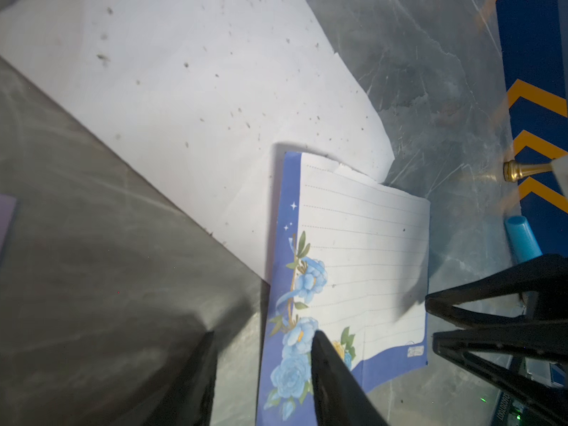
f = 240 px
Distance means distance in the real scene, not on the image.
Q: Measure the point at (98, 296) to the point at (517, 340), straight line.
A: That's roughly 20.4 cm.
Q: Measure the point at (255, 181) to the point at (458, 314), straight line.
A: That's roughly 18.3 cm.
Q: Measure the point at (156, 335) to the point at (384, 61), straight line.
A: That's roughly 21.0 cm.
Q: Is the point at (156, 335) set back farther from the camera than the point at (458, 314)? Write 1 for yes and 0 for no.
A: 0
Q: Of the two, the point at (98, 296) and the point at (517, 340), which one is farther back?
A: It's the point at (517, 340).
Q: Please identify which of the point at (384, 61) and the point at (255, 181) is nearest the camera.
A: The point at (255, 181) is nearer the lens.
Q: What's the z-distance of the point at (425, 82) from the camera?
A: I'd say 21.9 cm.
